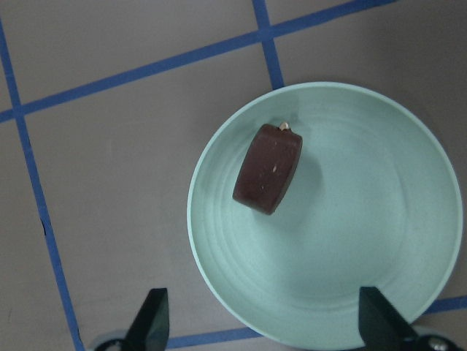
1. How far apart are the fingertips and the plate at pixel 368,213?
Around 14.2 centimetres to the plate at pixel 368,213.
